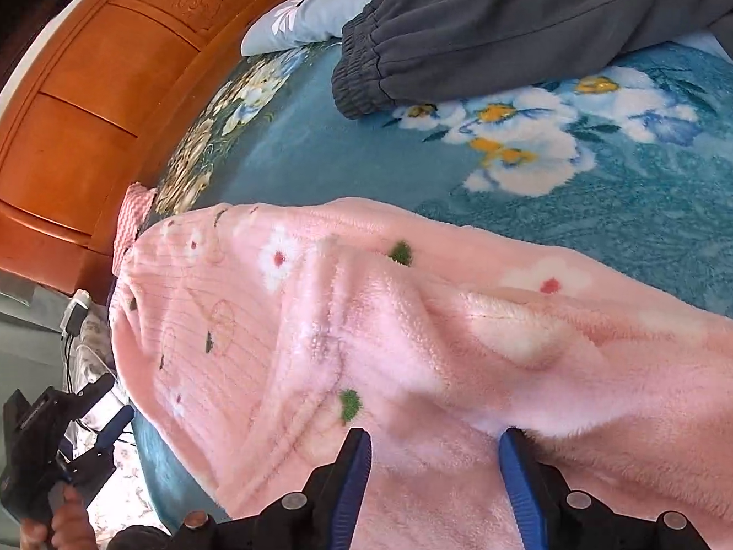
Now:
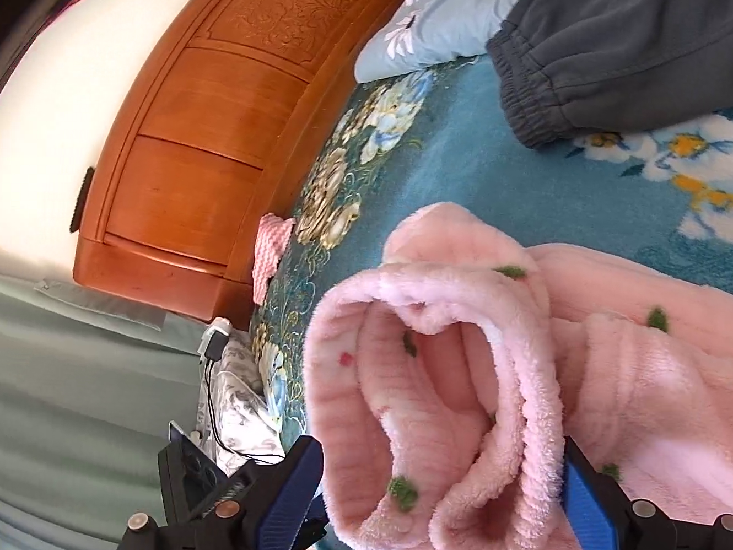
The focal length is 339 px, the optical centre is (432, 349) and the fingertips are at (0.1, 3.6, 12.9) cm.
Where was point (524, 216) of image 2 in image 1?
[328, 179]
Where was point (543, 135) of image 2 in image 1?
[362, 106]
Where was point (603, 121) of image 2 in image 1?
[419, 93]
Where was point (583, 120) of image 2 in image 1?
[399, 92]
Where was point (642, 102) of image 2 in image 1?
[460, 76]
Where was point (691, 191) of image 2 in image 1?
[486, 151]
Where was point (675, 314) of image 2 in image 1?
[419, 247]
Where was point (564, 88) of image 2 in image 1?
[387, 63]
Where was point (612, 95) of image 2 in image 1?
[430, 70]
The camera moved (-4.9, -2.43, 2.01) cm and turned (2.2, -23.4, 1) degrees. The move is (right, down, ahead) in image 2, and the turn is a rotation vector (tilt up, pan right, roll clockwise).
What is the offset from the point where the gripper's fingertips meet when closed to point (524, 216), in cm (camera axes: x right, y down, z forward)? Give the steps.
Same point in image 1: (328, 179)
Lens distortion: too large to triangulate
Depth by eye ≈ 22.8 cm
Right of the camera ≈ 6.7 cm
Down from the camera ≈ -9.8 cm
From the fingertips = (right, down, depth) - fingertips = (6.7, -9.8, 22.8) - (0.1, 3.6, 12.9) = (6.6, -13.4, 9.9) cm
Is that point where the fingertips would close? no
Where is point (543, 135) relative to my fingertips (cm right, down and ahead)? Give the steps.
Same point in image 1: (362, 106)
Lens distortion: too large to triangulate
Depth by eye ≈ 19.5 cm
Right of the camera ≈ 7.9 cm
Down from the camera ≈ -15.2 cm
From the fingertips = (right, down, depth) - fingertips = (7.9, -15.2, 19.5) - (0.1, 3.6, 12.9) = (7.8, -18.8, 6.6) cm
Is that point where the fingertips would close? no
